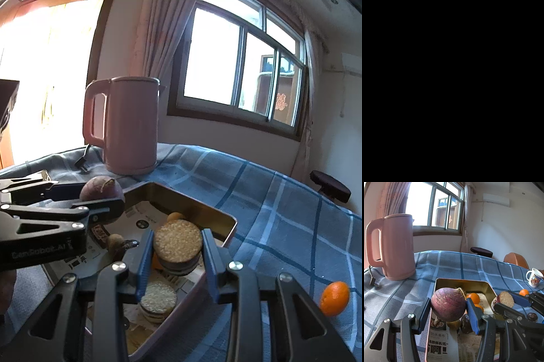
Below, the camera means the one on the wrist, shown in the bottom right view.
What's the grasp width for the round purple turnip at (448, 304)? 4.5 cm.
